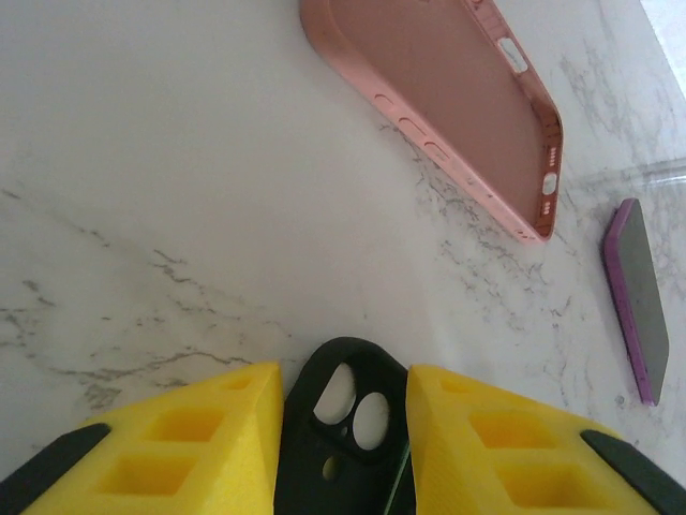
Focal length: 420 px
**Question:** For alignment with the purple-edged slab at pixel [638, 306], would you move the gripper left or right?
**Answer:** right

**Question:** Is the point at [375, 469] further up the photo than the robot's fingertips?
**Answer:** no

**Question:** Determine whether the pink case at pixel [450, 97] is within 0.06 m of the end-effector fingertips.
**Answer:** no

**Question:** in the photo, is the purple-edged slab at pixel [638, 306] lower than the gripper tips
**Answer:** no

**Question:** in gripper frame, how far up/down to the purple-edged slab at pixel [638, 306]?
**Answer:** 0.097 m down

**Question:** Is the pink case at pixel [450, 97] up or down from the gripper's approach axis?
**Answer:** up

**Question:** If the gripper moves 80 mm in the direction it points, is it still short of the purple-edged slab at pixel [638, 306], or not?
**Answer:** yes

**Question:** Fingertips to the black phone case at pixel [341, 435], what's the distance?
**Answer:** approximately 0.023 m

